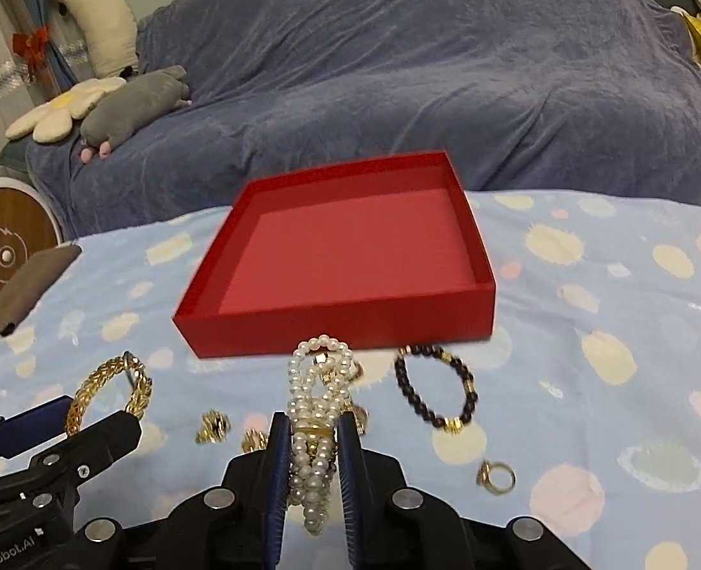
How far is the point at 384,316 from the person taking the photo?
0.267 m

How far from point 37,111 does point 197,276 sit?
138.4cm

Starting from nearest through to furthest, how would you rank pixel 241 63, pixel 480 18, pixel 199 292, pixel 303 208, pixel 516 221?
pixel 199 292 < pixel 516 221 < pixel 303 208 < pixel 480 18 < pixel 241 63

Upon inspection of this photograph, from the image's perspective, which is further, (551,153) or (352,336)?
(551,153)

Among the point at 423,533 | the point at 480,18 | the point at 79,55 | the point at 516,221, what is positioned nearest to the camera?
the point at 423,533

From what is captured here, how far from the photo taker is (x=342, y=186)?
461 millimetres

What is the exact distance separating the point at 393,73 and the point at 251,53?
552mm

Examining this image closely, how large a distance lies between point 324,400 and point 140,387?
0.322ft

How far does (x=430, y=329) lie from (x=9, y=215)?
4.248ft

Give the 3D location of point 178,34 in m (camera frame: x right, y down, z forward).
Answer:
(-0.670, -1.062, 1.278)

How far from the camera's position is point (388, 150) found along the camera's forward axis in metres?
0.835

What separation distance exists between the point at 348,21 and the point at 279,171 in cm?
60.1

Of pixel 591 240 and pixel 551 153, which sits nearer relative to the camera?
pixel 591 240

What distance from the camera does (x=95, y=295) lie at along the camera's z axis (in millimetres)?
424

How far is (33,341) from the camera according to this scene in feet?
1.232

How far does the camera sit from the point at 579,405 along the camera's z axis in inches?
8.72

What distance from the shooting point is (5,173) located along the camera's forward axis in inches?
39.76

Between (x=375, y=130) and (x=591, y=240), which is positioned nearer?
(x=591, y=240)

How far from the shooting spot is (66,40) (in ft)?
4.400

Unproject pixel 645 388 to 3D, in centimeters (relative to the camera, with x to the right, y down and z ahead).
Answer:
(21.2, 6.6, 21.6)

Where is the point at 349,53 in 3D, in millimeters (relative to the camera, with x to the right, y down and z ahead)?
(13, -712, 1061)

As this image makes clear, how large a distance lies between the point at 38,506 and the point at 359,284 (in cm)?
30.1

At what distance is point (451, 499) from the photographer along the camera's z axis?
0.639ft
